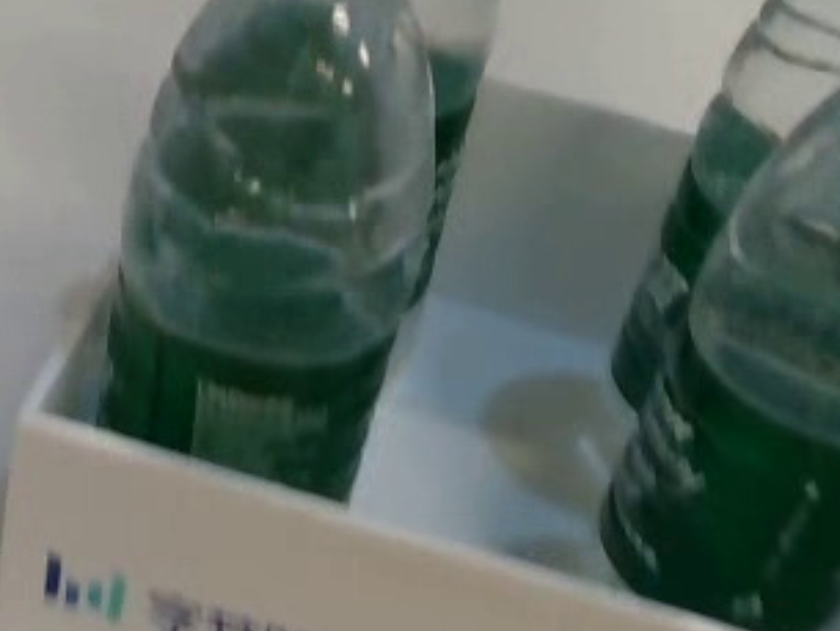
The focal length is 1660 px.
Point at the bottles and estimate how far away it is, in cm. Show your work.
Location: (268, 232)
Edge pixels: (156, 98), (434, 168)
Size in pixels = sqrt((434 - 156)**2 + (168 - 98)**2) = 287 px
Physical size ~ 5.5 cm
Distance = focal length * physical size / size in pixels = 1660 * 5.5 / 287 = 31.8 cm
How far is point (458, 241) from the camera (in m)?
0.506
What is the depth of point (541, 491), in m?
0.461
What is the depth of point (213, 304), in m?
0.318
